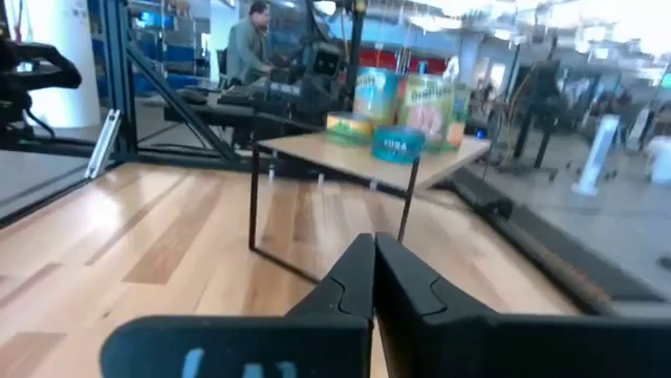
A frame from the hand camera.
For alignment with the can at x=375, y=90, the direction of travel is right.
